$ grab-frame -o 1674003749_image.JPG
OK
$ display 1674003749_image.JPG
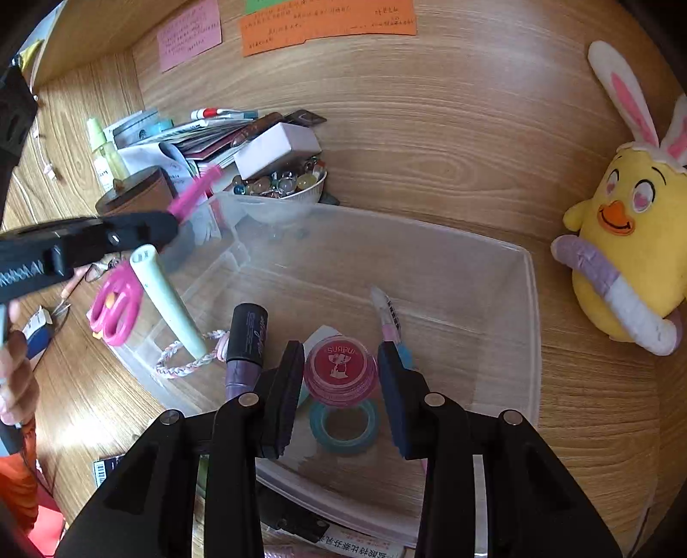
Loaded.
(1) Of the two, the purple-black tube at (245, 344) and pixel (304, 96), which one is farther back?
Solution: pixel (304, 96)
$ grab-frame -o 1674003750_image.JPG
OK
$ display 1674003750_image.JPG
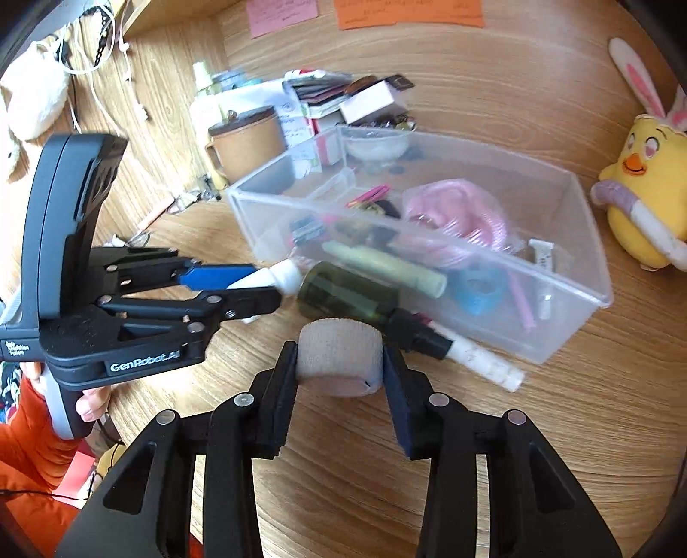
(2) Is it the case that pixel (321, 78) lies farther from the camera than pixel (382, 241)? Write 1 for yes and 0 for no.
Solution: 1
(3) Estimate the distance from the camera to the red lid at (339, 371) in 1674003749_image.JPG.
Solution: 10.9 cm
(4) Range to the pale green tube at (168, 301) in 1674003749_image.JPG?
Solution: 13.2 cm
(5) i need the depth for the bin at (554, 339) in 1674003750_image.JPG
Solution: 10.9 cm
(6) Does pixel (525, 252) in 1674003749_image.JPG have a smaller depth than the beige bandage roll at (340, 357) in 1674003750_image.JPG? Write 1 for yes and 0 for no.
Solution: 0
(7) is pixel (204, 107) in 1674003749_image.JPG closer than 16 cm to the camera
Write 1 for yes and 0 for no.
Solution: 0
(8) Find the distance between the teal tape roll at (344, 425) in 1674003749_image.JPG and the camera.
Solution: 14.3 cm
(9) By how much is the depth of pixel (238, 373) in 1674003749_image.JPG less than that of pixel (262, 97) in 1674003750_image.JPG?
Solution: 12.4 cm
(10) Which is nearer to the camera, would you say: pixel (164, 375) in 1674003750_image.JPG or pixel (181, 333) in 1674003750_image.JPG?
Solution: pixel (181, 333) in 1674003750_image.JPG
